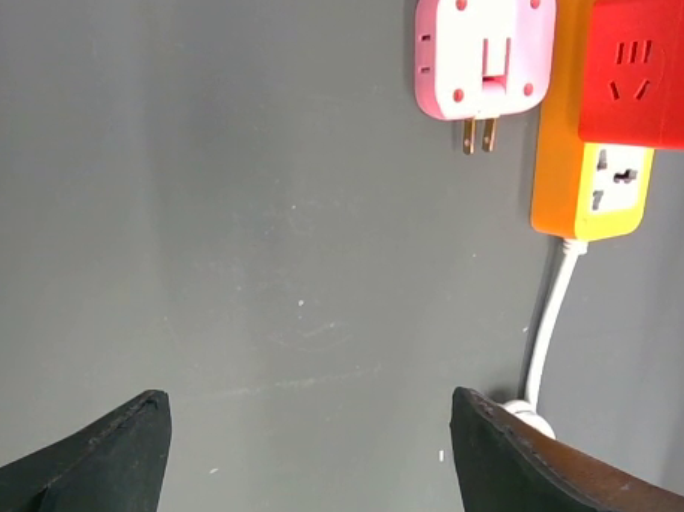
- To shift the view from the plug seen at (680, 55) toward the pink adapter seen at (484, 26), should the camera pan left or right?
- left
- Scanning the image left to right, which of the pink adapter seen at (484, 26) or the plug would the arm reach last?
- the plug
